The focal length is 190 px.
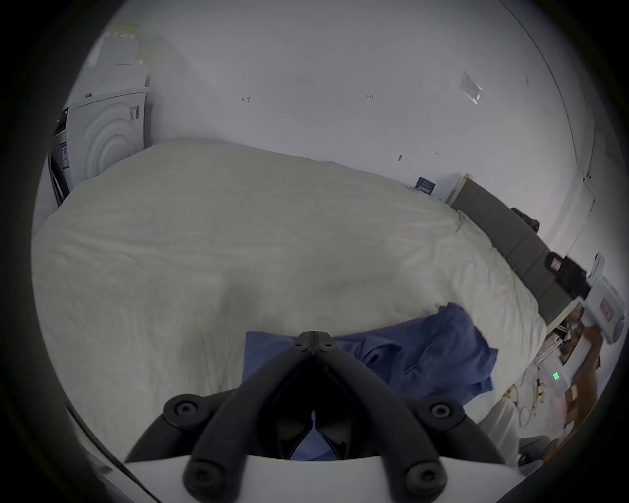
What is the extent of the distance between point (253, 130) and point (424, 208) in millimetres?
1009

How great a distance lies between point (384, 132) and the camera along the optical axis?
91.8cm

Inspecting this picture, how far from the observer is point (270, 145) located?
92.6 cm

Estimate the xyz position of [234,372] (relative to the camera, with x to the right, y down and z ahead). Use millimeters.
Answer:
(-91, 136, 169)

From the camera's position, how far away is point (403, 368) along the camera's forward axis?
202mm

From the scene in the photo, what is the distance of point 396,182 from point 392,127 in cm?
36.3

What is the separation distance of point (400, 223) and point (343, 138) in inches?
26.64

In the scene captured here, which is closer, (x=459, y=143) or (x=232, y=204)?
(x=232, y=204)

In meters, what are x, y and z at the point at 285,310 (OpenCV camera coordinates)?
(-0.041, 0.082, 0.248)

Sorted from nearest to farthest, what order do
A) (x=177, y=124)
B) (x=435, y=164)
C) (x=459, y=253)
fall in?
(x=459, y=253) → (x=177, y=124) → (x=435, y=164)

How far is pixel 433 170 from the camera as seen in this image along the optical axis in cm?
109.6

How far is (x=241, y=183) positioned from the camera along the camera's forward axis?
475mm

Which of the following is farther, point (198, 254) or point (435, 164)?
point (435, 164)

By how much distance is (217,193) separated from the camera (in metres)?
0.402

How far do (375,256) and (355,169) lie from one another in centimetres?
85.9

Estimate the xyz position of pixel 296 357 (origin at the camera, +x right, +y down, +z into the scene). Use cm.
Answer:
(-0.9, 5.0, 8.0)

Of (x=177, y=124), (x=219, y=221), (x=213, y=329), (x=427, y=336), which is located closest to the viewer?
(x=213, y=329)

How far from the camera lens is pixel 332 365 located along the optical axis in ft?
0.239

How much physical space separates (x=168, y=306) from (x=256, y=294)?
128 mm

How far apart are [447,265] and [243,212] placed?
0.595m

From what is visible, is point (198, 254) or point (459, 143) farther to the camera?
point (459, 143)

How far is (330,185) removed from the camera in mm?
652

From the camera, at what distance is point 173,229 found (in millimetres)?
282
